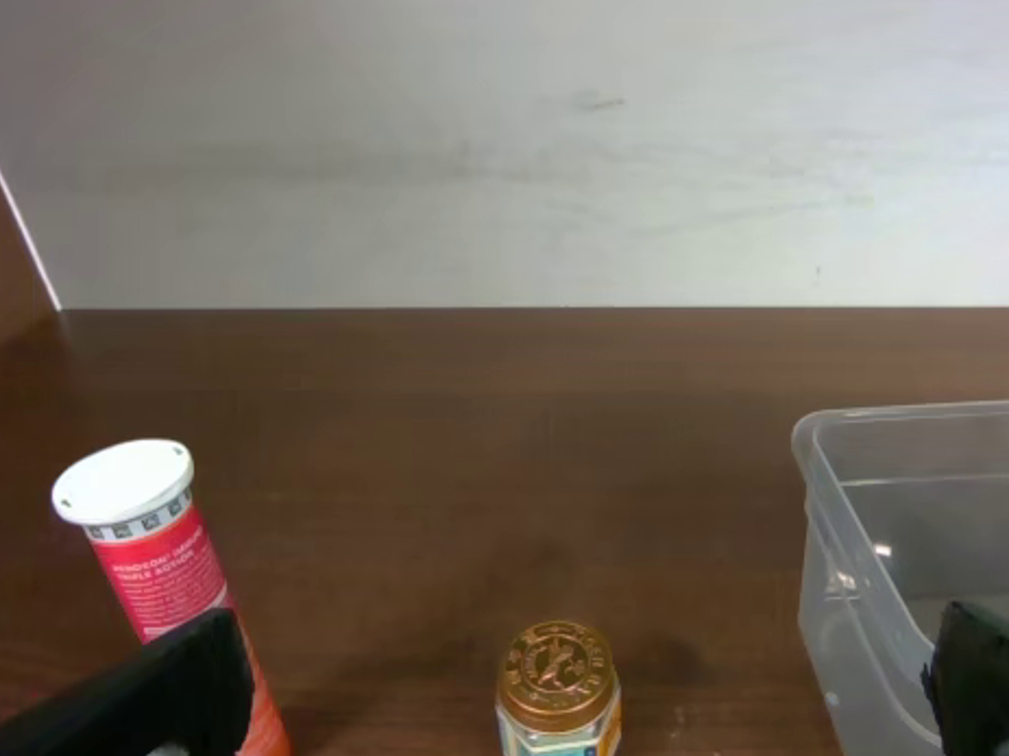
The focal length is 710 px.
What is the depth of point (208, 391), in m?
0.534
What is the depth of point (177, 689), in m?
0.079
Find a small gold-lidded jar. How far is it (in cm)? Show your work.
Location: (558, 683)
Endpoints: (497, 702), (620, 702)
Apparent size = 620 - 497 = 123 px
True size ≈ 4.2 cm
Depth = focal length * true size / apparent size = 710 * 4.2 / 123 = 24.2 cm
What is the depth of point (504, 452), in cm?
44.8
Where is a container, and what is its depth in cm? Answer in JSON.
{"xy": [979, 497], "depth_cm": 31.4}
